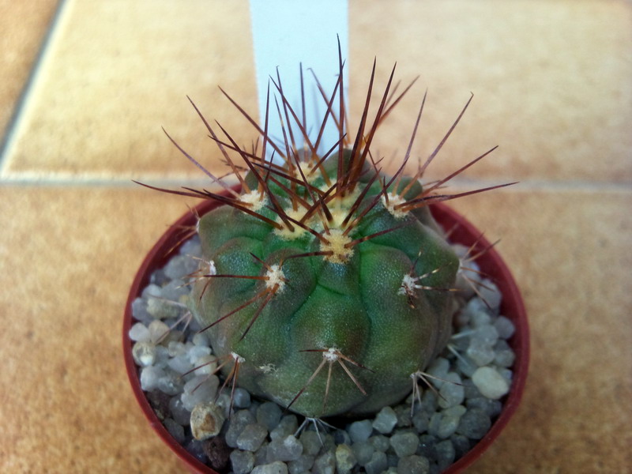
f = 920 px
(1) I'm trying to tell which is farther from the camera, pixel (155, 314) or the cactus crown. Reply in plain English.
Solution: Pixel (155, 314), it's more distant.
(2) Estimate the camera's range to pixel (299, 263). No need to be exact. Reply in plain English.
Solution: Roughly 131 millimetres.
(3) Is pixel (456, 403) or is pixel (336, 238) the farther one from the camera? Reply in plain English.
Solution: Pixel (456, 403), by depth.
